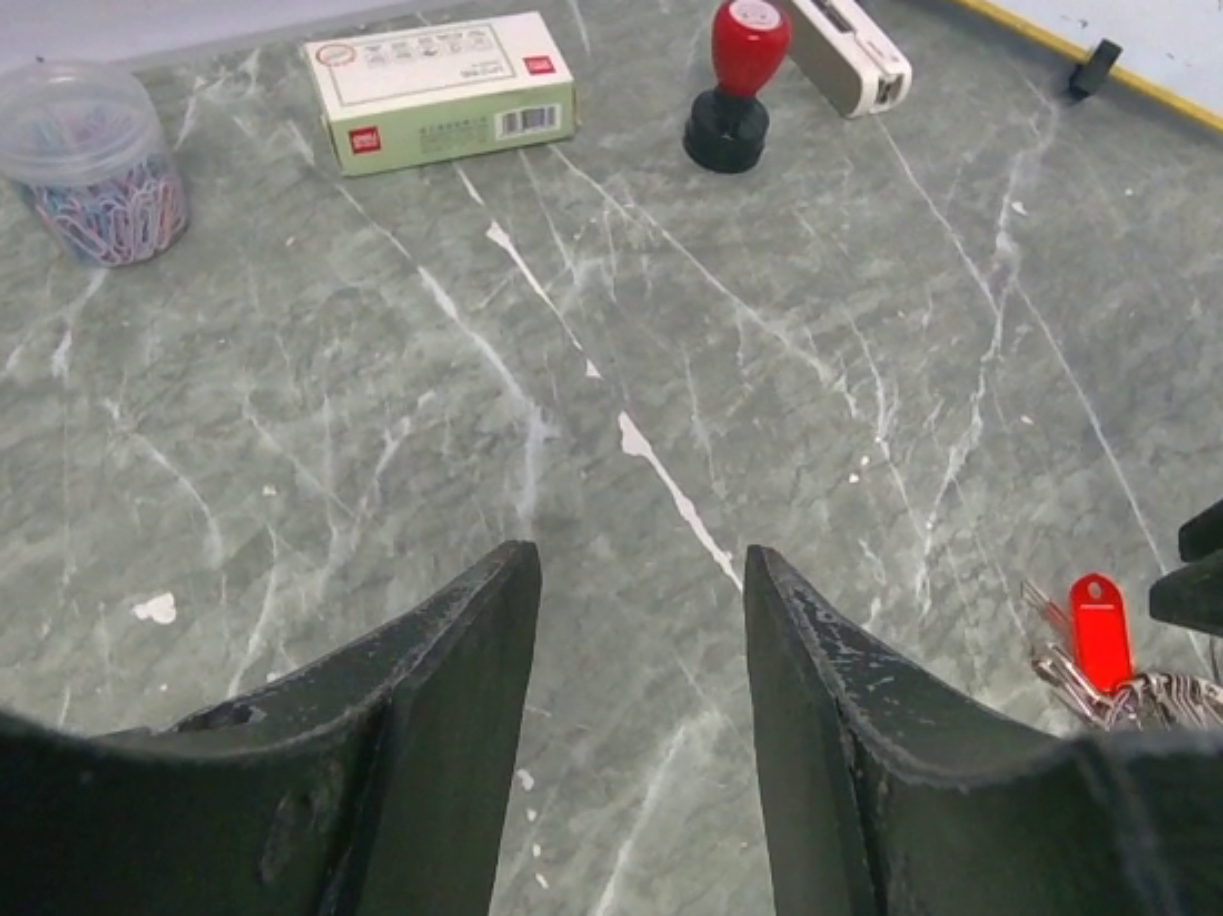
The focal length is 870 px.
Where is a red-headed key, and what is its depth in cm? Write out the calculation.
Pixel: (1099, 610)
Opposite edges: (1091, 574), (1107, 693)
Span in pixels = √((1107 - 1091)² + (693 - 574)²) = 120 px
Actual span ≈ 4.5 cm
Depth = focal length × actual span / span in pixels = 870 × 4.5 / 120 = 32.6 cm
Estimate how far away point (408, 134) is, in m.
0.39
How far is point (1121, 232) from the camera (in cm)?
46.7
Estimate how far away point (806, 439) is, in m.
0.36
